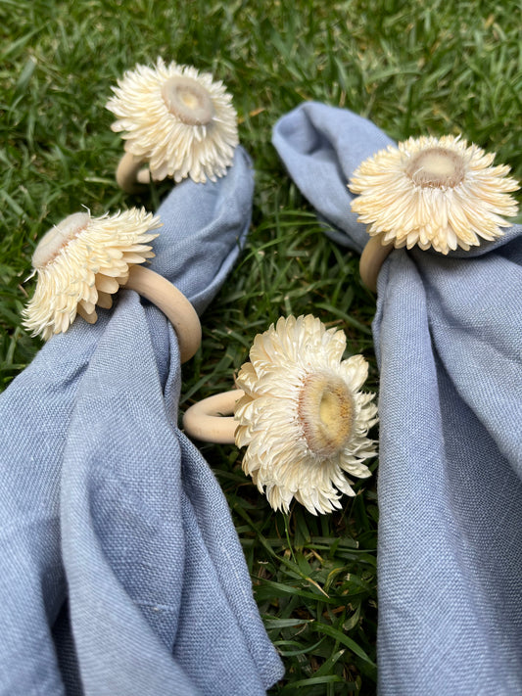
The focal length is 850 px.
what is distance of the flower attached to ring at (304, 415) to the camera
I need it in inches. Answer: Estimated at 9.6 inches.
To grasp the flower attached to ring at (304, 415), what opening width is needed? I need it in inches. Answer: That'd be about 2.2 inches.
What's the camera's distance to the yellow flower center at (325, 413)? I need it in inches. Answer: About 9.8 inches from the camera.
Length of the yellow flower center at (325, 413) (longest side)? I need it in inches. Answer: I make the yellow flower center at (325, 413) about 1.0 inches.
